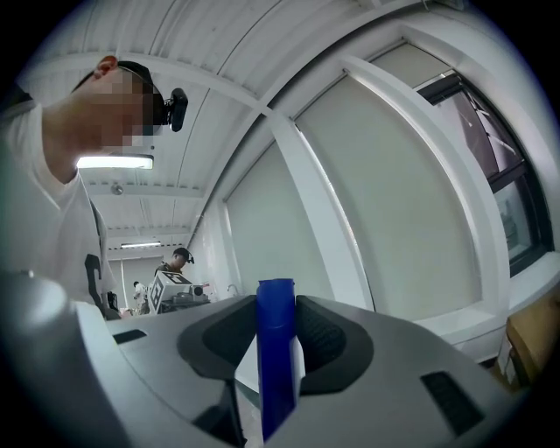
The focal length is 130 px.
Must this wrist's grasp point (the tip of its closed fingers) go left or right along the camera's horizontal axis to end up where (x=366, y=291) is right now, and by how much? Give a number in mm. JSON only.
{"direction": "right", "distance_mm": 591}

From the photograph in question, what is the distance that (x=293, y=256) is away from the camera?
1.254 meters

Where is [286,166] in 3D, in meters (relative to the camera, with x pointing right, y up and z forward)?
(0.081, 0.609, 1.335)

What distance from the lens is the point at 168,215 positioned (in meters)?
2.506

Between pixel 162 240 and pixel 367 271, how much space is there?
4904mm

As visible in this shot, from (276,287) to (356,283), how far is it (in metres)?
0.853

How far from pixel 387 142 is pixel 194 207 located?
3.321 metres

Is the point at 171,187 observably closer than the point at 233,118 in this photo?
No

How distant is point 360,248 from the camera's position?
85.9cm

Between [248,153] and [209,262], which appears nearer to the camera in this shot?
[248,153]

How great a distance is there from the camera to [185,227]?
3253 mm

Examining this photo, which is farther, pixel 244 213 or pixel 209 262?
pixel 209 262

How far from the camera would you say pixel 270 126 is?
126.4 centimetres

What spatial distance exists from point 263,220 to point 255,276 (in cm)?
75.8

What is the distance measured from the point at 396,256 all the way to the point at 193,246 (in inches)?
176.51

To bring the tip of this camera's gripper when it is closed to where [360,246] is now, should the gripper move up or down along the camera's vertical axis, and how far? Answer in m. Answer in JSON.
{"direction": "down", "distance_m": 0.110}

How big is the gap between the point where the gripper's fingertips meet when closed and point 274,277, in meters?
1.437

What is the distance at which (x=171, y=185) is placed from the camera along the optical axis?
185.4 cm

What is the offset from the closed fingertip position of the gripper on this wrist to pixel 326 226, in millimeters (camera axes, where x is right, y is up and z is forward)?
(335, 37, 766)

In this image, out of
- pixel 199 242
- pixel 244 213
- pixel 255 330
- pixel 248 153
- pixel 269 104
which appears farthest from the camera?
pixel 199 242

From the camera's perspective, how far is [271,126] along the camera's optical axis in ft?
4.115

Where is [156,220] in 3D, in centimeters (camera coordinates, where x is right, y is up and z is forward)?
(-288.1, 8.9, 243.1)

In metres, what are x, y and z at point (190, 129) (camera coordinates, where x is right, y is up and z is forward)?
(-1.069, 1.135, 1.211)

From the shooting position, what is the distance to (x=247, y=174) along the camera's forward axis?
185.5 centimetres

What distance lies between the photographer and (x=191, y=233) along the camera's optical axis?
10.859 ft

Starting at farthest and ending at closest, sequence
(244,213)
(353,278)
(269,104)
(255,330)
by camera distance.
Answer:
(244,213) > (269,104) > (353,278) > (255,330)

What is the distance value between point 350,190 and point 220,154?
181.3 centimetres
